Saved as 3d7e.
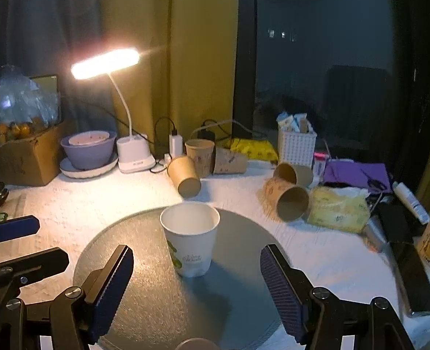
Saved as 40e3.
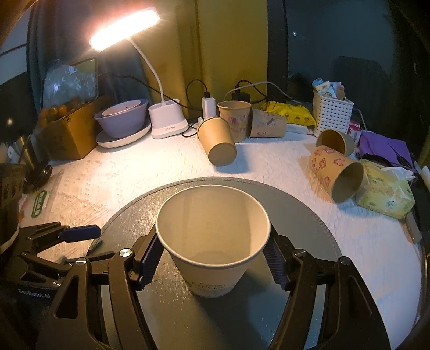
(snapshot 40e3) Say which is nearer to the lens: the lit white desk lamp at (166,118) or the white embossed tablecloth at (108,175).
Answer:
white embossed tablecloth
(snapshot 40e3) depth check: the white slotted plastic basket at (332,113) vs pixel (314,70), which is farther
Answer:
pixel (314,70)
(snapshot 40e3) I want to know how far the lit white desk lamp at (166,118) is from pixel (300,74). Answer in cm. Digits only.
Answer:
43.8
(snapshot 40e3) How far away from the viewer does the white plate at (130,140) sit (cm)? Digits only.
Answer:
38.2
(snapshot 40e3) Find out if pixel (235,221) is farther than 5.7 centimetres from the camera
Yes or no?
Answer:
Yes
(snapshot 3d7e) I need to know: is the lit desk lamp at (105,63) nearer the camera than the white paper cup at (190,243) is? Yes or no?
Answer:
No
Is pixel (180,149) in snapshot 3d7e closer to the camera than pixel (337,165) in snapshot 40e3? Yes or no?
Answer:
No
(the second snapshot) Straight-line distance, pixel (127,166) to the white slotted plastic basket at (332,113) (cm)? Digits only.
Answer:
49.3
